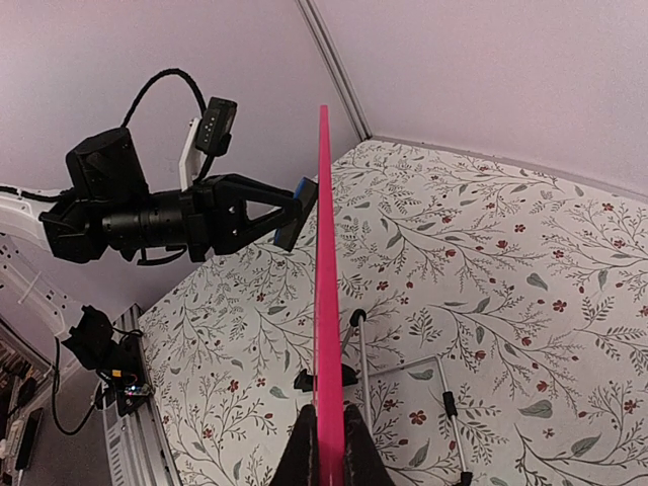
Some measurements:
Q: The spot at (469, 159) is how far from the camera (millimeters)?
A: It's 605 mm away.
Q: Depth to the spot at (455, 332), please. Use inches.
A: The camera is 14.4 in from the spot at (455, 332).
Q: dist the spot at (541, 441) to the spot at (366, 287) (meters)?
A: Around 0.305 m.
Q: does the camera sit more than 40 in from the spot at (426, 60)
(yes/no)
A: no
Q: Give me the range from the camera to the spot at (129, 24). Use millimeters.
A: I'd estimate 519 mm.
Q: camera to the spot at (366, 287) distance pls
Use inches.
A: It's about 18.8 in away.
